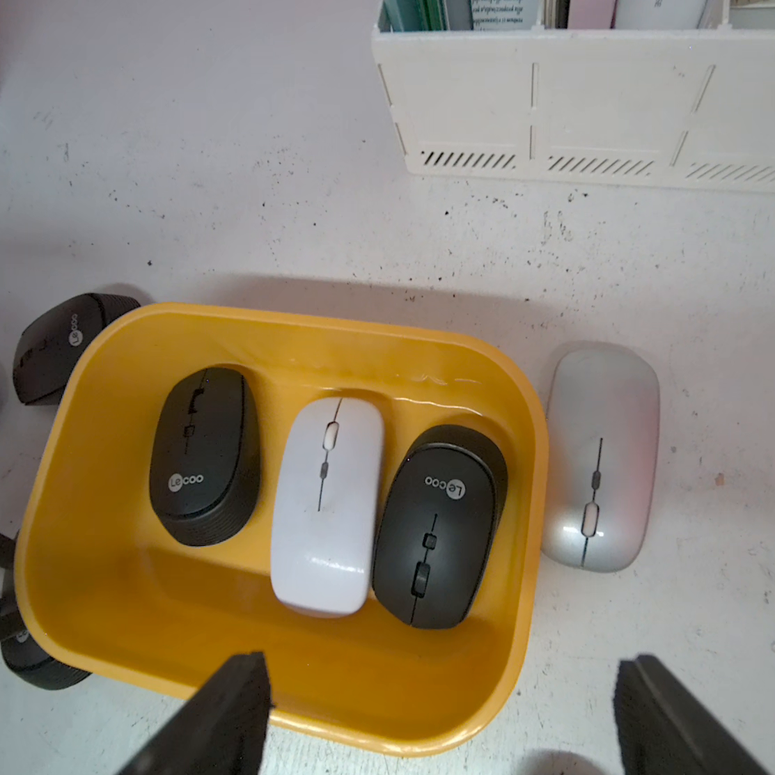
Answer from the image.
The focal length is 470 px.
After spinning the image half a turn, is the silver-white mouse at [606, 384] on the left-hand side? yes
Loading items starting from the right side of the image, is the black mouse at [448, 491] loaded after or before the silver-white mouse at [606, 384]? after
